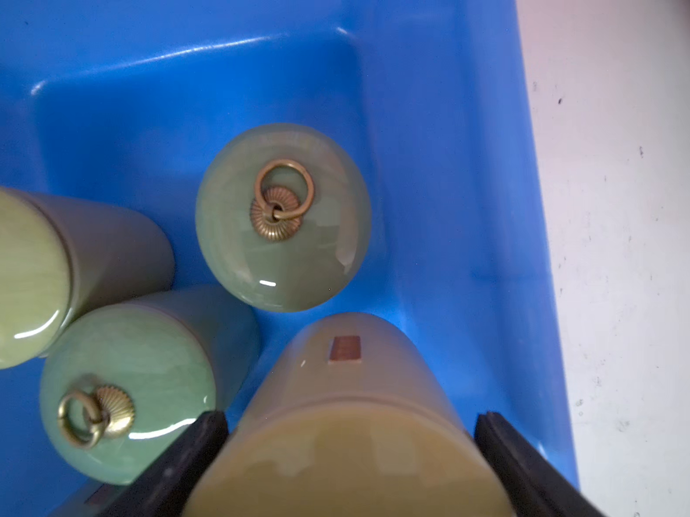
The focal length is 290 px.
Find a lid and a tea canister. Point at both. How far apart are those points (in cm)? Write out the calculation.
Lid: at (9, 261), depth ≈ 12.9 cm
Tea canister: at (47, 256), depth ≈ 13.6 cm
Offset across the image ≈ 1.0 cm
Depth offset = 13.6 − 12.9 = 0.7 cm
Distance = √(offset across the image² + depth offset²) = √(1.0² + 0.7²) = 1.2 cm
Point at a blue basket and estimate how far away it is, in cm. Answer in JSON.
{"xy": [103, 95], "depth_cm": 21.1}
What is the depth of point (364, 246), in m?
0.144
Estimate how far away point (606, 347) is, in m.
0.228
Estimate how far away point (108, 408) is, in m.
0.128
